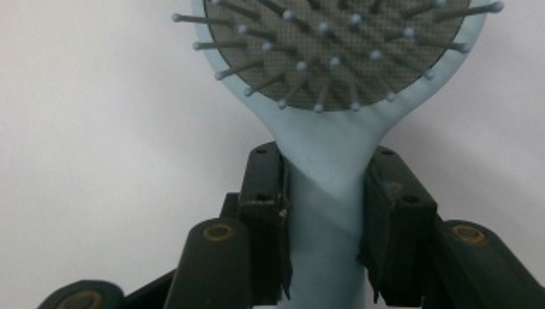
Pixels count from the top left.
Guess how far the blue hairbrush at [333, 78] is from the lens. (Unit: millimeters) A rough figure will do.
About 80 mm

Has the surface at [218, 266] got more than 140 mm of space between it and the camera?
No

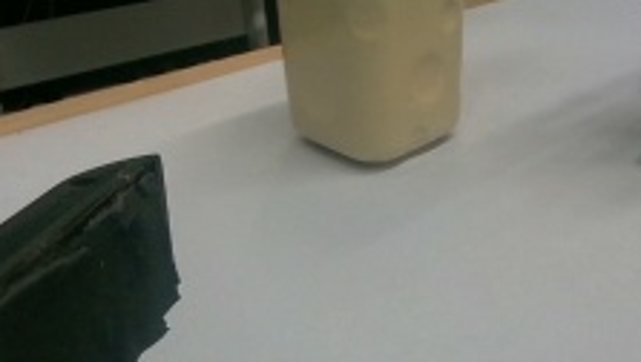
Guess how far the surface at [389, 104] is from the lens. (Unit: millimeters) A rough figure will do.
About 327 mm

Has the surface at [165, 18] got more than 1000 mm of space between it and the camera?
Yes

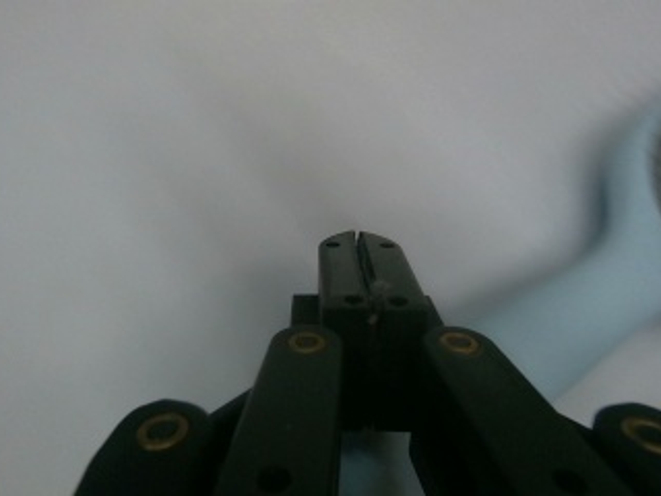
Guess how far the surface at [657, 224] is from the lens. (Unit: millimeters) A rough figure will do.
About 142 mm

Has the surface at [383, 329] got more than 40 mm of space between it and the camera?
Yes

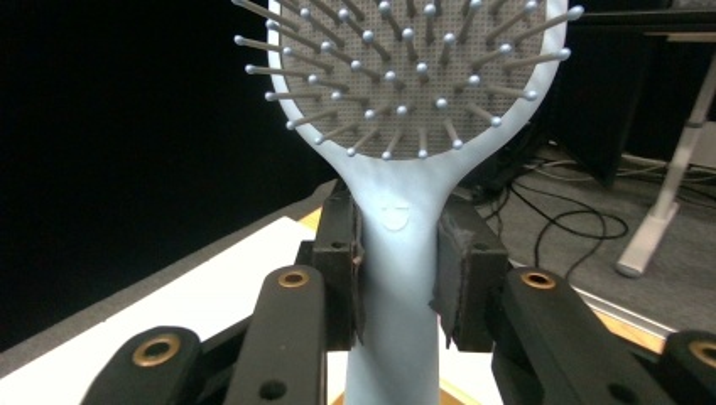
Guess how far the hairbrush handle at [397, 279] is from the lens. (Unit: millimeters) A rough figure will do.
About 86 mm

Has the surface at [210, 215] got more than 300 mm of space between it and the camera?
Yes

